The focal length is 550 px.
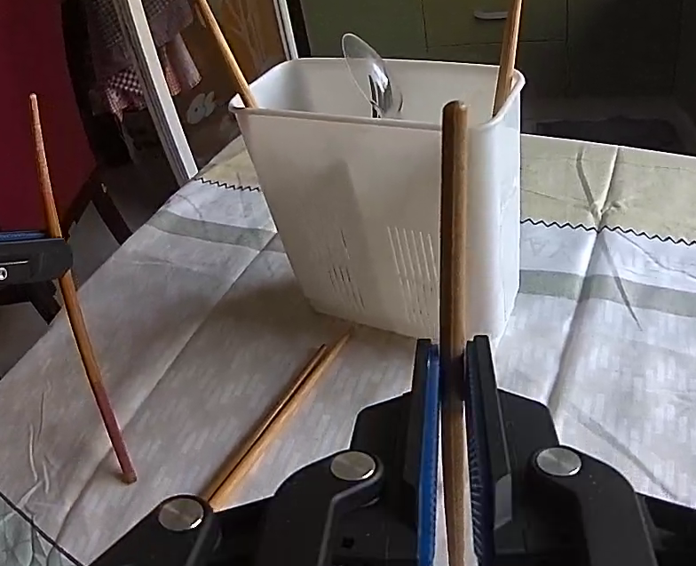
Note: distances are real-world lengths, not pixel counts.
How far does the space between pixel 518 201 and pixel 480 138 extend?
73 millimetres

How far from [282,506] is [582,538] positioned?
4.2 centimetres

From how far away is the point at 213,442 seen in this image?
314 millimetres

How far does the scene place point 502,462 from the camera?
3.22 inches

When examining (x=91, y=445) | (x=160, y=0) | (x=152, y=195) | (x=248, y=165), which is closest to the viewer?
(x=91, y=445)

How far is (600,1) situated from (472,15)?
41.9 centimetres

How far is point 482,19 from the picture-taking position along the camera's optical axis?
155.6 centimetres

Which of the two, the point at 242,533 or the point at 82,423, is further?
the point at 82,423

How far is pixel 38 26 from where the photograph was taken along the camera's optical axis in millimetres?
939

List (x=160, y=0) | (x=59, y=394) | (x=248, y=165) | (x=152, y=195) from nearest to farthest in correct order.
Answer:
(x=59, y=394), (x=248, y=165), (x=160, y=0), (x=152, y=195)

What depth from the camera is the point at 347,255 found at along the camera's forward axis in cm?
30.3

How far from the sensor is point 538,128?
1726 mm

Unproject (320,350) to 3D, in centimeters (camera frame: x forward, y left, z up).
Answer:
(33.9, 1.7, -4.2)

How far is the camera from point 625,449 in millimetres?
249

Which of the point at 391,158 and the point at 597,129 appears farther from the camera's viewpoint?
the point at 597,129

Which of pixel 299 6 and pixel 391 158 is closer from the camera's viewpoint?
pixel 391 158

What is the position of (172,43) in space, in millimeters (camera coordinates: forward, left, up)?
(1139, 425, 534)

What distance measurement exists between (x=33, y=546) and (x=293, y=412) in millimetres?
200

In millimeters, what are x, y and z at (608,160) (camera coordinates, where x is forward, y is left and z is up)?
(423, -222, 104)

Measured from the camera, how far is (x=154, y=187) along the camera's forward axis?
1.99 m

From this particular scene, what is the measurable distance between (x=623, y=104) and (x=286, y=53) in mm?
1171

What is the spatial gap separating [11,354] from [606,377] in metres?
1.73

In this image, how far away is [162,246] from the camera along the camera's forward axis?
46.5 cm
